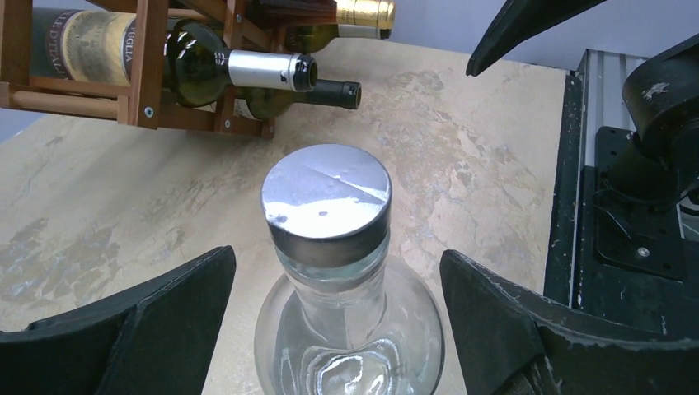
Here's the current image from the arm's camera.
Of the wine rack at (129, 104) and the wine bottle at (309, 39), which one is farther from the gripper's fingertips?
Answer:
wine bottle
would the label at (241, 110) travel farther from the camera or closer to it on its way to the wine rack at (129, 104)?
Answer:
closer
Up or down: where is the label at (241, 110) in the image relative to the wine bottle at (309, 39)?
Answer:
down
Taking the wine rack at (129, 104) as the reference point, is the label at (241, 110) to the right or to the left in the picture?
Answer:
right
